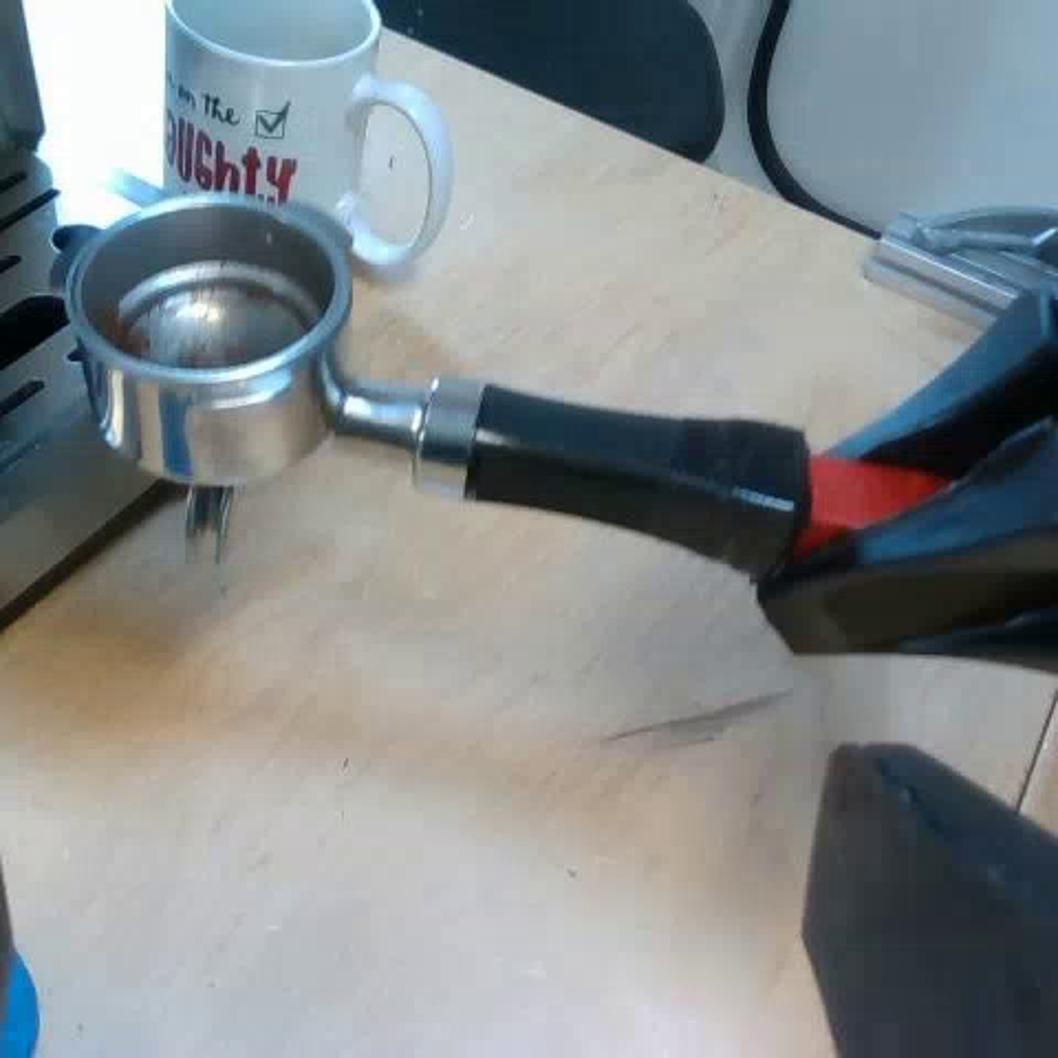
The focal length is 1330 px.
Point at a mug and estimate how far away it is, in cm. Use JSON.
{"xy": [272, 82], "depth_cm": 48.3}
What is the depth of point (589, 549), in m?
0.471
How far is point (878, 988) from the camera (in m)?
0.107
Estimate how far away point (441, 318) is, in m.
0.548
